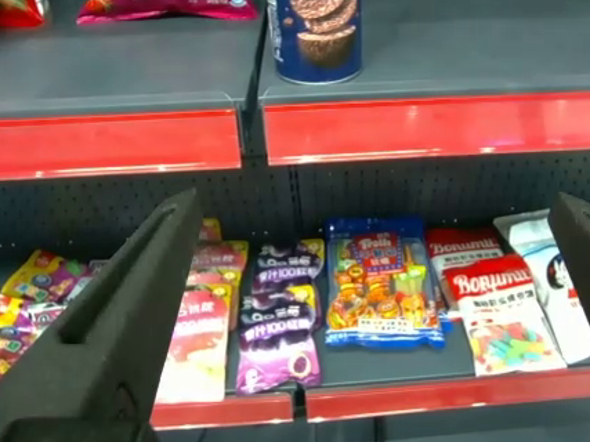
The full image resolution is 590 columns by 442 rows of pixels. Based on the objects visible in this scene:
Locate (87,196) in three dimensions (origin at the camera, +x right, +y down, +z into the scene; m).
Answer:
(-0.319, -0.036, 0.738)

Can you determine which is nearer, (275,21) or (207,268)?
(275,21)

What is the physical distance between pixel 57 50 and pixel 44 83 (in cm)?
7.2

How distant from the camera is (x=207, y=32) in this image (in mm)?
413

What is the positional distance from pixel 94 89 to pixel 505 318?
551mm

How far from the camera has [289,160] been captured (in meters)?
0.308

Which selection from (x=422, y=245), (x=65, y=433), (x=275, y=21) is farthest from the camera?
(x=422, y=245)

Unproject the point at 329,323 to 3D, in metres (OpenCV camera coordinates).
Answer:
(0.049, 0.142, 0.607)

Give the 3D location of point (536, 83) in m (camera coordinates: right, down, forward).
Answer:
(0.164, -0.093, 0.286)

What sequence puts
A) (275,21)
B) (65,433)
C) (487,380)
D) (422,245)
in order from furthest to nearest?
(422,245)
(487,380)
(275,21)
(65,433)

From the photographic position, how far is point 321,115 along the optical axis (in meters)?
0.297

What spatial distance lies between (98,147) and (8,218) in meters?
0.558

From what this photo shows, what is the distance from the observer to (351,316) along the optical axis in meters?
0.611

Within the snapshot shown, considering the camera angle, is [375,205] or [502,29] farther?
[375,205]

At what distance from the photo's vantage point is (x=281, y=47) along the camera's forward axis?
0.315 metres

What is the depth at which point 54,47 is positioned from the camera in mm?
410

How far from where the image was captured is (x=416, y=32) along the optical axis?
381 millimetres

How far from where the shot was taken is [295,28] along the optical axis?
0.976 ft

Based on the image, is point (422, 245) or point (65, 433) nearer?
point (65, 433)

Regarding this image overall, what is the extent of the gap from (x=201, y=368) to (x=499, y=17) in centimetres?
53.5

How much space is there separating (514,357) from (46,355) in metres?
0.612

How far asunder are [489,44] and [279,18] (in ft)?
0.570

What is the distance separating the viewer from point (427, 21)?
0.402 m
